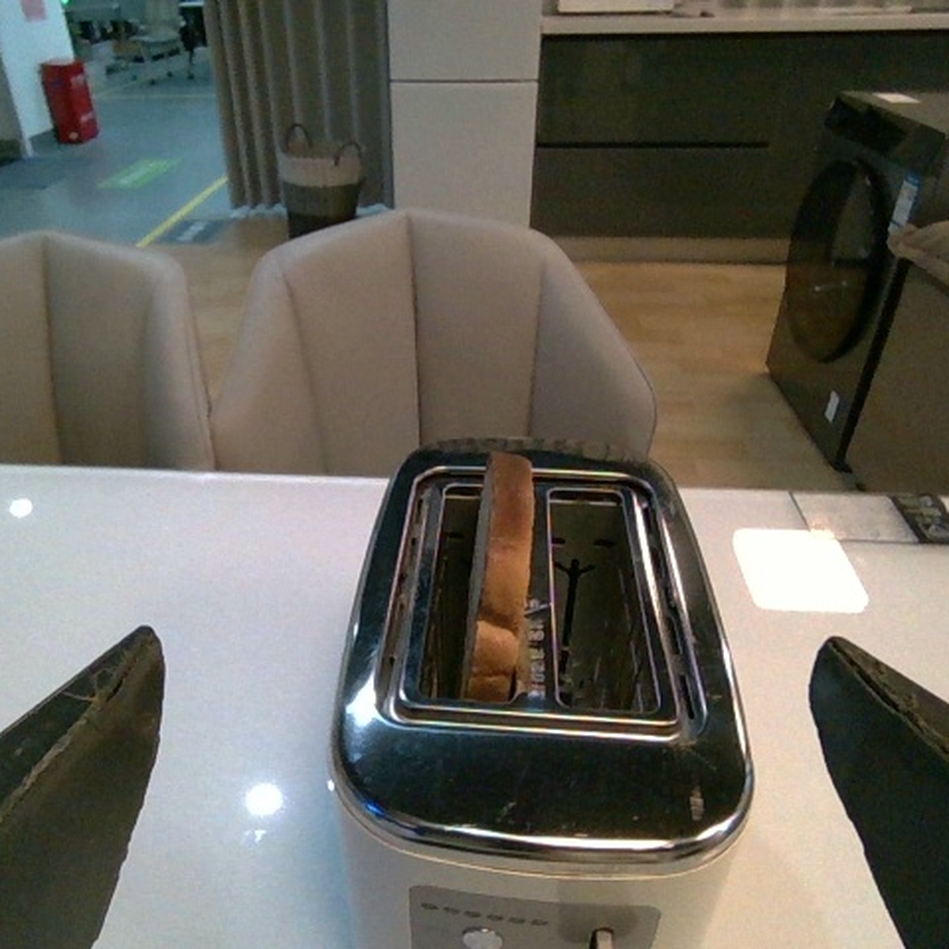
Along the approach axis, how far is the bread at pixel (493, 574) ahead of the jaws?
A: 35.8 cm
B: 17.3 cm
Answer:
B
Where does the bread at pixel (493, 574) sit laterally compared with the fingertips? Answer in cm.
Answer:
Right by 2.0 cm
